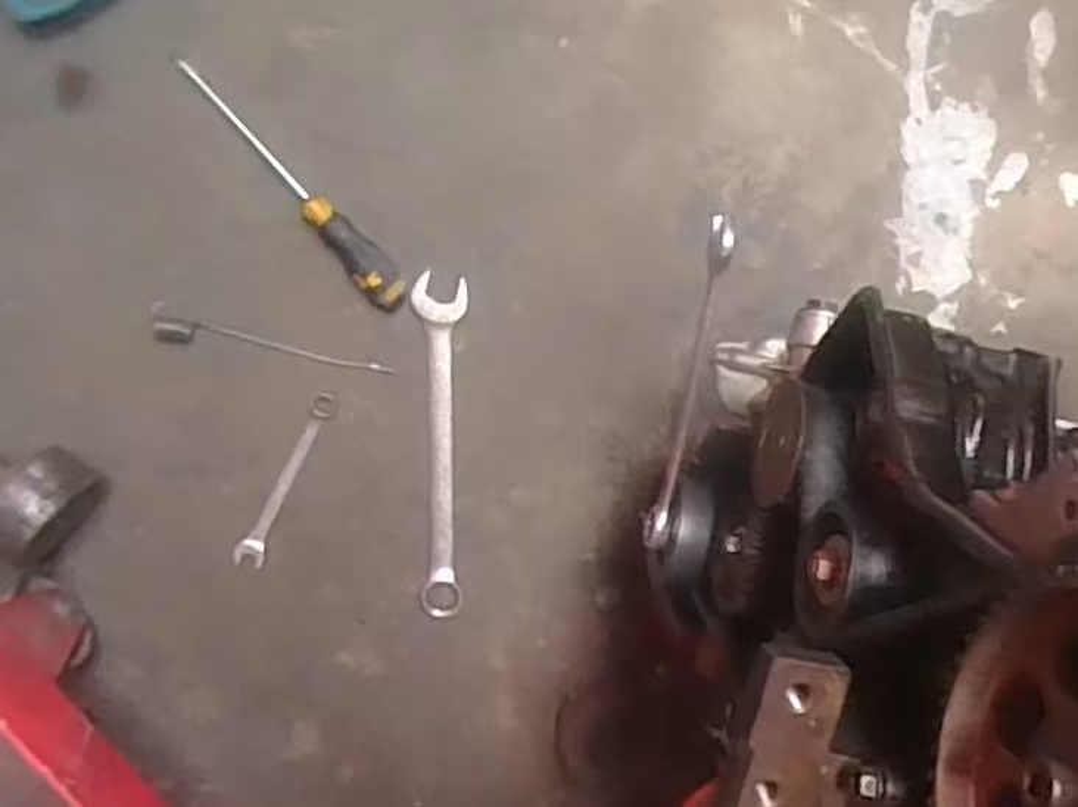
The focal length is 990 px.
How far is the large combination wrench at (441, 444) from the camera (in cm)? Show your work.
Edge pixels: (430, 270), (430, 617)
Actual span parallel to the image plane ~ 29.3 cm
Span in the image = 617 - 270 = 347 px
Distance = focal length * actual span / span in the image = 990 * 29.3 / 347 = 83.6 cm
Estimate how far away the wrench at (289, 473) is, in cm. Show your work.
Edge pixels: (325, 393), (239, 565)
Actual span parallel to the image plane ~ 15.9 cm
Span in the image = sqrt((325 - 239)**2 + (565 - 393)**2) = 192 px
Distance = focal length * actual span / span in the image = 990 * 15.9 / 192 = 82.0 cm
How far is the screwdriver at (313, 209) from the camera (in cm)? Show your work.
Edge pixels: (184, 60), (400, 307)
Actual span parallel to the image plane ~ 25.3 cm
Span in the image = sqrt((400 - 184)**2 + (307 - 60)**2) = 328 px
Distance = focal length * actual span / span in the image = 990 * 25.3 / 328 = 76.4 cm
